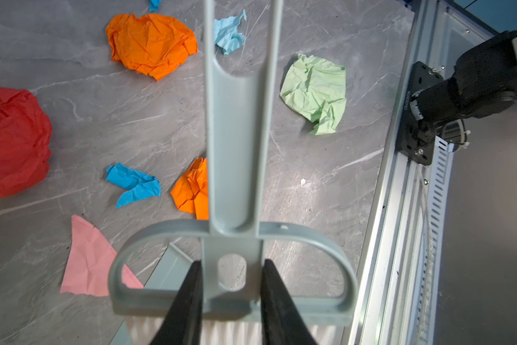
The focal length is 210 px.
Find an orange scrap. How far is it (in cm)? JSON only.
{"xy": [152, 42], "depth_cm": 29.3}
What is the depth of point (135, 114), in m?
0.29
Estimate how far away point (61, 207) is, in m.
0.25
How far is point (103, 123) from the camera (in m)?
0.28
